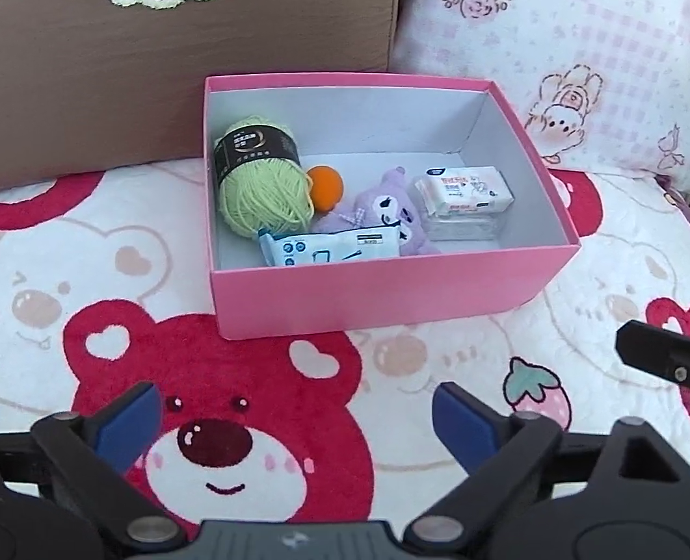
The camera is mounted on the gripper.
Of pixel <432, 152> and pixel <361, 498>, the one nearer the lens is pixel <361, 498>.
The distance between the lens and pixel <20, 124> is 36.0 centimetres.
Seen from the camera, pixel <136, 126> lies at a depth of 40.7 centimetres.
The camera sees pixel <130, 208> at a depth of 42.7 centimetres.
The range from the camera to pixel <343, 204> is 43.7 centimetres.
